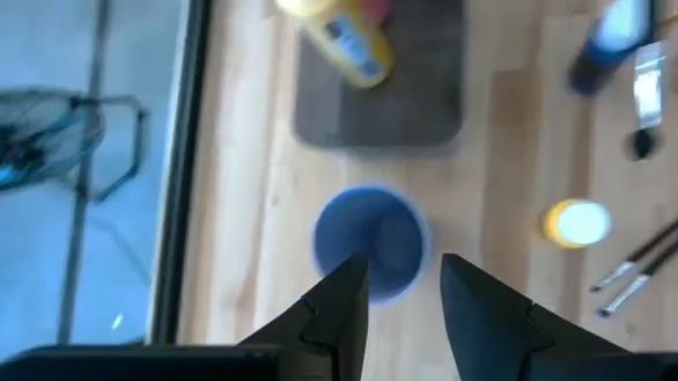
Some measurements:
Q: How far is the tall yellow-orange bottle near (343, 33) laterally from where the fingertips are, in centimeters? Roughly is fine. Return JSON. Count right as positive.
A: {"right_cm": -3}
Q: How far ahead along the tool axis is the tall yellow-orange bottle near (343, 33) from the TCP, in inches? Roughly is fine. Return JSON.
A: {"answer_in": 8}
